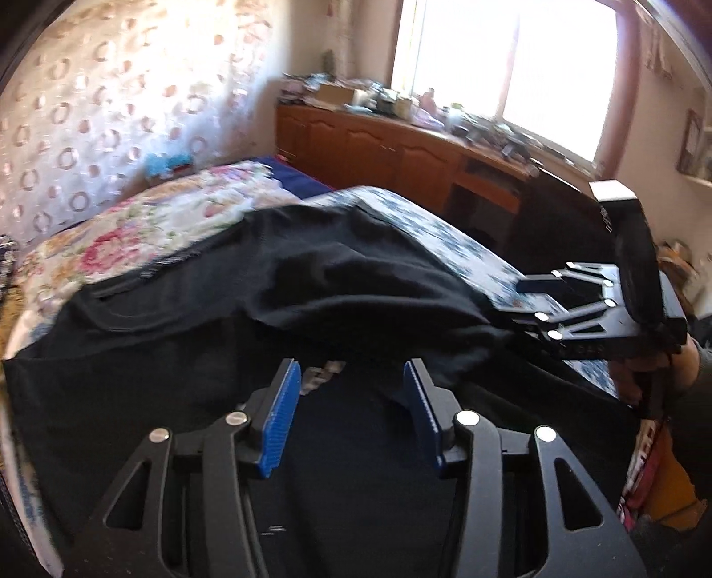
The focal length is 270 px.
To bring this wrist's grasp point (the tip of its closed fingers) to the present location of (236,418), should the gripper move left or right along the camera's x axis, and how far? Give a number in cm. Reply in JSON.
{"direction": "left", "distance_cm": 3.7}

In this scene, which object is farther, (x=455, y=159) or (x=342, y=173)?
(x=342, y=173)

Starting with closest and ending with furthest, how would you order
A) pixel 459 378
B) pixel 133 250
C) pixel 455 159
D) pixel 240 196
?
1. pixel 459 378
2. pixel 133 250
3. pixel 240 196
4. pixel 455 159

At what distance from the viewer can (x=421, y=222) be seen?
12.88 inches

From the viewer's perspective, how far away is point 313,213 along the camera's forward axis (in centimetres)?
28.7

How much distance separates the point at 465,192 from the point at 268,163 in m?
0.99

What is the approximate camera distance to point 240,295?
20.0 centimetres

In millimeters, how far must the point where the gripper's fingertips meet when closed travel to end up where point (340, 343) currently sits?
53

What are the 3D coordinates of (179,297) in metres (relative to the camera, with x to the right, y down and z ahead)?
(-0.144, 0.001, 0.192)

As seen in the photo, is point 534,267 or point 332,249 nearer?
point 332,249

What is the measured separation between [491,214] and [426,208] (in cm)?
41.2

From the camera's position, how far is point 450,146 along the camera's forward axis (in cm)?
102.1

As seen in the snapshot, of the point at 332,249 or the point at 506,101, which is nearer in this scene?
the point at 332,249

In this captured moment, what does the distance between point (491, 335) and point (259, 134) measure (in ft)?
6.95

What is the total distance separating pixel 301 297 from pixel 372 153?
1370mm

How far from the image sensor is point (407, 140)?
114.7 cm

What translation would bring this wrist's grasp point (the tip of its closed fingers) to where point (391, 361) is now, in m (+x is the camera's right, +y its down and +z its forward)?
(0.025, 0.009, 0.046)

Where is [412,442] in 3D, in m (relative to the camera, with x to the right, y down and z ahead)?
(0.034, 0.085, 0.140)

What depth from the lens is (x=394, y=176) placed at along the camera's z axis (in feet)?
4.27

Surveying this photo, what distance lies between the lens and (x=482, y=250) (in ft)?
0.98

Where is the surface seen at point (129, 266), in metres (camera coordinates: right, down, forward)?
(-0.641, -0.085, 0.582)

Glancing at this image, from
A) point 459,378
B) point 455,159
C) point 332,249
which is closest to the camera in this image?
point 459,378

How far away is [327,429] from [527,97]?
171.4 cm

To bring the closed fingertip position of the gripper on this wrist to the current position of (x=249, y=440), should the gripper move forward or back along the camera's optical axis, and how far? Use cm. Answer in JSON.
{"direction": "back", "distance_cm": 6.2}

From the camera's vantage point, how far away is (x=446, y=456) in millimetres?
64

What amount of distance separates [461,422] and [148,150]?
1991 millimetres

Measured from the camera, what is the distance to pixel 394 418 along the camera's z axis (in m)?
0.15
